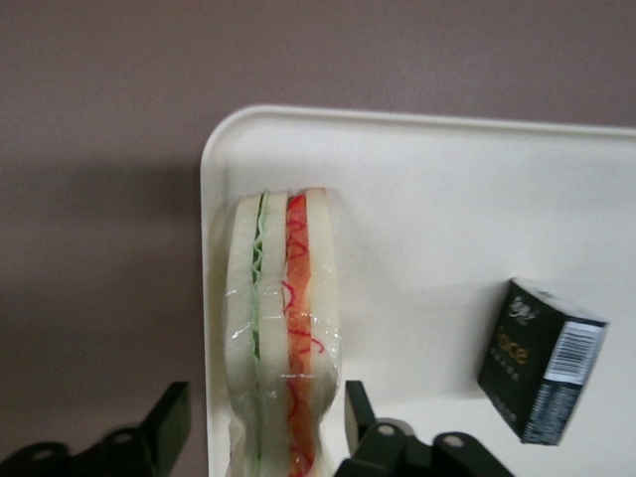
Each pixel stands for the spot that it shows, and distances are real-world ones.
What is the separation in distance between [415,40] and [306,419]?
0.611ft

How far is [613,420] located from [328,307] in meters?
0.233

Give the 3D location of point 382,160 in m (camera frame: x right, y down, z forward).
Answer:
(0.033, -0.045, 0.209)

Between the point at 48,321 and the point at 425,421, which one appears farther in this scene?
the point at 425,421

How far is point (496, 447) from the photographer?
26.0 centimetres

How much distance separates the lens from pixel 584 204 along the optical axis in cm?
22.1

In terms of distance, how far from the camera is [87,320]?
0.224 m

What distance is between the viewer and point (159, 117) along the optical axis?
199mm

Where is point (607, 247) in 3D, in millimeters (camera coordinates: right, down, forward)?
(171, 3, 228)

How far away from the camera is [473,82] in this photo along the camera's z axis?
0.665 ft

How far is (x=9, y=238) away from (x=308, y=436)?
0.639 ft

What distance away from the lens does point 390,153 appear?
0.683 ft

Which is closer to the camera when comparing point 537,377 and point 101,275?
point 537,377

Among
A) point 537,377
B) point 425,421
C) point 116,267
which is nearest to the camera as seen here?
point 537,377

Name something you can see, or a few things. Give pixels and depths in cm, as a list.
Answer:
- black box (541, 360): 19.1 cm
- tray (417, 199): 21.5 cm
- sandwich (283, 328): 16.4 cm

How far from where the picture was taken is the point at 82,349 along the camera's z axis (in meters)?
0.228

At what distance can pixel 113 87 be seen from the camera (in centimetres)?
19.5

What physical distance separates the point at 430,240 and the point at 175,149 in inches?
5.88
